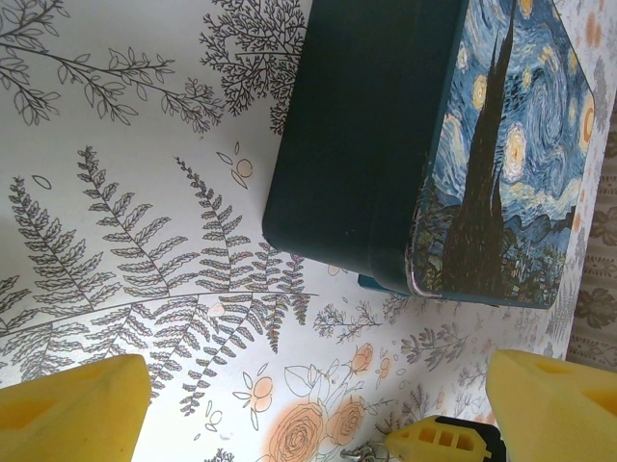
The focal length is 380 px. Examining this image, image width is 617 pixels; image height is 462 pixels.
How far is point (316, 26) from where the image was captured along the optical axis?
158 mm

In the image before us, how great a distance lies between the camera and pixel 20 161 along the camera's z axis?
102 mm

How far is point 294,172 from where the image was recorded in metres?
0.150

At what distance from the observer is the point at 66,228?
112 millimetres

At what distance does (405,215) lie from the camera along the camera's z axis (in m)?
0.106

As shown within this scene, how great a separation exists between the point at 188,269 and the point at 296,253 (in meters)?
0.043

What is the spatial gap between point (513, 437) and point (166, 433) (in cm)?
12.1

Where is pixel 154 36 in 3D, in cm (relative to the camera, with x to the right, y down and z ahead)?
(-5.1, -6.4, 12.1)

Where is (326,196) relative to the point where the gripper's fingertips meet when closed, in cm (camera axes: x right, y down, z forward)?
(0.3, -4.7, 4.0)

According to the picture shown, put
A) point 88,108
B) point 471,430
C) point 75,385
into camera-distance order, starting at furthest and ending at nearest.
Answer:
point 471,430 > point 88,108 > point 75,385

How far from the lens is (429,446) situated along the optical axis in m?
0.230

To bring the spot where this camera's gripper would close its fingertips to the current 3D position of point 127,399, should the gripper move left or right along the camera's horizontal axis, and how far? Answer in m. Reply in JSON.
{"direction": "left", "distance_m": 0.043}

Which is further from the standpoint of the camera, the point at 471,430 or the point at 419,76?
the point at 471,430

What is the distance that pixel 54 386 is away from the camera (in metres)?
0.073

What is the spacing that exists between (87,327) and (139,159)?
0.057 metres

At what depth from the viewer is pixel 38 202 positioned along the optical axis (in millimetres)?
106

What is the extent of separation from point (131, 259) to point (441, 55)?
11.7cm

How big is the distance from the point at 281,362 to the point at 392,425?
0.420 feet

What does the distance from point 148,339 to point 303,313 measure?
7.4 cm

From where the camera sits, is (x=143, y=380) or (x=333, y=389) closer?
(x=143, y=380)

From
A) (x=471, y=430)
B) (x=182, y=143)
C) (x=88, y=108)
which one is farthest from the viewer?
(x=471, y=430)

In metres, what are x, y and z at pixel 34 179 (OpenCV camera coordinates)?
(-0.078, -0.015, 0.105)

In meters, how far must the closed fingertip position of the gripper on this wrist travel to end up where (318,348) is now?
0.105

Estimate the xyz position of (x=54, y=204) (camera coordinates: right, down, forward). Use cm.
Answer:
(-7.5, -0.8, 10.9)

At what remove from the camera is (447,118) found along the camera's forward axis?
0.109 m

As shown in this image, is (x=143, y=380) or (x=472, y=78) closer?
(x=143, y=380)

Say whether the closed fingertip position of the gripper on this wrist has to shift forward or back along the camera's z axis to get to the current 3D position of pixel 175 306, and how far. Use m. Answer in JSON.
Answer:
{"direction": "forward", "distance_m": 0.045}
